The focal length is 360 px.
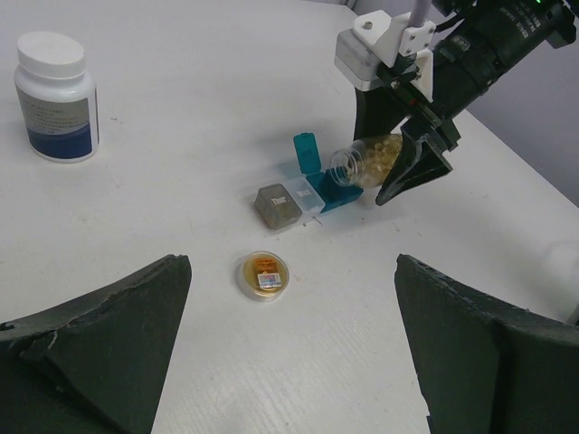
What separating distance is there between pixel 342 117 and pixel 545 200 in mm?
355

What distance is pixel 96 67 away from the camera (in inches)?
14.74

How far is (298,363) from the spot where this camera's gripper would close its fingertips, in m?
0.137

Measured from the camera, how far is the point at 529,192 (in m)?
0.554

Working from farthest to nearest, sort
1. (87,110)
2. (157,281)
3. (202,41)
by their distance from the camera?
(202,41), (87,110), (157,281)

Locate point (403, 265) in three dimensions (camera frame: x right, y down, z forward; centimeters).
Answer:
(4.4, 1.8, 13.9)

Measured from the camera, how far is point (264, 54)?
52.0cm

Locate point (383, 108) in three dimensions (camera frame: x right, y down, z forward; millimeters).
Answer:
(90, -108, 341)

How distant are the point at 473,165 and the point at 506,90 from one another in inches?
8.74

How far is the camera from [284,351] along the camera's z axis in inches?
10.14

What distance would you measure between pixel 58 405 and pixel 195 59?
17.99 inches

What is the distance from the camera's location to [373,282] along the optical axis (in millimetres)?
328

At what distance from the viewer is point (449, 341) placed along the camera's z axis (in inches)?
3.80

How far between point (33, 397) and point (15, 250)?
0.718 ft

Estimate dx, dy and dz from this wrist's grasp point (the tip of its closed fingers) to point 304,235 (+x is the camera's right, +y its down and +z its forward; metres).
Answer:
(0.013, -0.004, 0.183)

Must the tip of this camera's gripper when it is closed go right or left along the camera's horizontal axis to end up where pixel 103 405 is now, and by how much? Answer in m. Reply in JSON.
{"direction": "left", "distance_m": 0.045}

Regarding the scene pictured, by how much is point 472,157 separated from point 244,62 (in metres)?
0.376

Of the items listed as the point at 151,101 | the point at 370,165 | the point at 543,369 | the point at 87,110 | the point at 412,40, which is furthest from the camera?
the point at 151,101

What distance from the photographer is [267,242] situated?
1.025 ft

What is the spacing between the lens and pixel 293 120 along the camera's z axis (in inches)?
17.41

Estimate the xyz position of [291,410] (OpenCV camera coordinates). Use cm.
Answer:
(0.1, 12.7, 23.4)

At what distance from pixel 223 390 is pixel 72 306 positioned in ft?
0.538

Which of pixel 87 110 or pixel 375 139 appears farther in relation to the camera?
pixel 375 139

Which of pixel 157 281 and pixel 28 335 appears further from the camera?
pixel 157 281

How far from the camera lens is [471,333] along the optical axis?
8.4 cm

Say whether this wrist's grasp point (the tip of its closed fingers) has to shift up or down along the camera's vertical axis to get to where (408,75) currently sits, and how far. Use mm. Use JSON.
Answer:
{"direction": "up", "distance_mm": 116}

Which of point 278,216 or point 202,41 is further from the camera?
point 202,41
